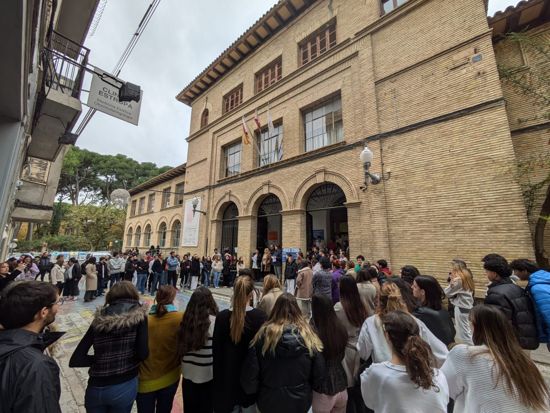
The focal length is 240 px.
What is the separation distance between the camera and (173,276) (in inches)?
398

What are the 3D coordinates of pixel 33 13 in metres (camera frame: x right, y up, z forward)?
(-2.83, 2.26, 2.81)

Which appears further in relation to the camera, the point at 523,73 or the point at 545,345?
the point at 523,73

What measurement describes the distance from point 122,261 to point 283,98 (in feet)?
34.5

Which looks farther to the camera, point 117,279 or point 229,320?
point 117,279

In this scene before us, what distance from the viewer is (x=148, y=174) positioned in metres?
40.2

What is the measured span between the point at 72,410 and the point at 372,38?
12883 mm

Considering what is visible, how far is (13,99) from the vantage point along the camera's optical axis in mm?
2955

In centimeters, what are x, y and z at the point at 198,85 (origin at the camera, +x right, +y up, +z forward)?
(-548, 861, 1703)

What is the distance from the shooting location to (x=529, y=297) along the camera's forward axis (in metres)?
3.05

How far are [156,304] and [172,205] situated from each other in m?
20.1

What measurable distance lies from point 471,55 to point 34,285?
10607 mm

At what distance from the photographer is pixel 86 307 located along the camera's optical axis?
7684 mm

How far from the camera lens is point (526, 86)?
7.03 metres

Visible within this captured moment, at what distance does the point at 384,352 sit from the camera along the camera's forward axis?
2.21 metres

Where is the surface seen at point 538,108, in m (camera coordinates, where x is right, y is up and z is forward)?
(7.64, 2.85, 6.95)

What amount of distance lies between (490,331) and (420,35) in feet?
33.4

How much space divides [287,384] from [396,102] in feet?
30.7

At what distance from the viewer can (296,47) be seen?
38.8 feet

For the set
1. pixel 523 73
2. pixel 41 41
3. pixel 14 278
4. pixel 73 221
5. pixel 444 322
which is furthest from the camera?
pixel 73 221

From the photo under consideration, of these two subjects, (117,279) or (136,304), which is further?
(117,279)

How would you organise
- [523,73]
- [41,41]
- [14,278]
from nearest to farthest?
[41,41] → [14,278] → [523,73]

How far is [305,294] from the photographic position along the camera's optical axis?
20.1 ft
